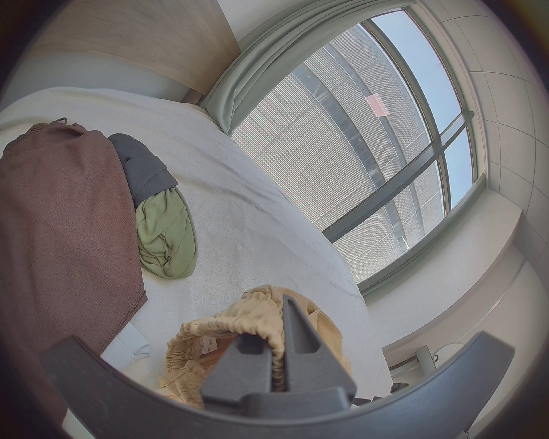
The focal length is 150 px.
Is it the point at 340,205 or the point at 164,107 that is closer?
the point at 164,107

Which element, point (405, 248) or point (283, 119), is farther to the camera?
point (405, 248)

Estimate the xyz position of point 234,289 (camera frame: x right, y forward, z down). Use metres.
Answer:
(-0.070, 0.247, 0.125)

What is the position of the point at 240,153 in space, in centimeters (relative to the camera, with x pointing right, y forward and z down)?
(-21.1, 87.3, -42.2)

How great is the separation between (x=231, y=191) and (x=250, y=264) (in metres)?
0.24

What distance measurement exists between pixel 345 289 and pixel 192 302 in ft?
2.96

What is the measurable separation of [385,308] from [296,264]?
5.998ft

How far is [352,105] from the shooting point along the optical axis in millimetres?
916

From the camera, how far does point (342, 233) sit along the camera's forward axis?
4.518 ft

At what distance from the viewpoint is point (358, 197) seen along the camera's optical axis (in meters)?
1.34

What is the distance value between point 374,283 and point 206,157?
2.17 meters

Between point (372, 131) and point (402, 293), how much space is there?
1857mm

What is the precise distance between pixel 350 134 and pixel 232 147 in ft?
3.13

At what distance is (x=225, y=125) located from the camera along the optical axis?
0.85 m

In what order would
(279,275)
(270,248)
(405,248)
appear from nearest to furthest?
(279,275) < (270,248) < (405,248)

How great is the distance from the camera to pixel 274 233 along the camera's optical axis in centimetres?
52.6

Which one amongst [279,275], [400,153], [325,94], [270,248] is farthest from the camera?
[400,153]

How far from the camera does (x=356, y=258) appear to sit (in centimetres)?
161.0

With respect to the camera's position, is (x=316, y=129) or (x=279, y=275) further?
(x=316, y=129)

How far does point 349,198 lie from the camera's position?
1.35m

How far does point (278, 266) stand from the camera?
0.41 m

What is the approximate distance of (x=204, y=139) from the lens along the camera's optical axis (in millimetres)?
538

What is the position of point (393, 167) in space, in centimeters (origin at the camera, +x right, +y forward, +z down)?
(119.2, 118.3, -53.0)
